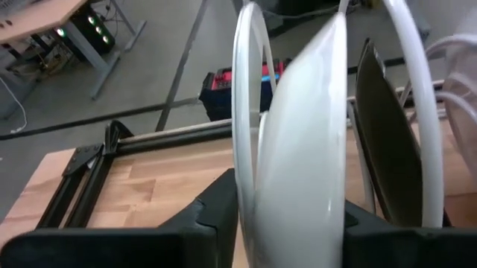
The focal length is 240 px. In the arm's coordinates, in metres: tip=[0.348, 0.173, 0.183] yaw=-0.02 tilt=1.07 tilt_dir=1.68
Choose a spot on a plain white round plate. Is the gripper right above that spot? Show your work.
Plain white round plate: pixel (305, 149)
Where the gripper would land: (262, 178)
Offset right in the image: about 0.017 m
Offset up in the image: about -0.013 m, after correcting for the viewing angle (in raw pixels, the point is above the landing spot)
Image right, in the arm's axes = (cos(yaw), sin(yaw)) = (cos(-0.02), sin(-0.02)) = (1.000, -0.020)
Image up, in the arm's axes = (-sin(yaw), cos(yaw)) = (0.020, 1.000)
Move = offset right * image right + offset up * image up = 0.017 * (1.000, -0.020) + (-0.013) * (0.020, 1.000) = (0.017, -0.013) m
New position = tip + move = (0.348, 0.173) + (0.017, -0.013) = (0.365, 0.160) m
Length of the move = sqrt(0.017^2 + (-0.013)^2) = 0.021 m
Lined up (within 0.02 m)? 0.021 >= 0.02, so no
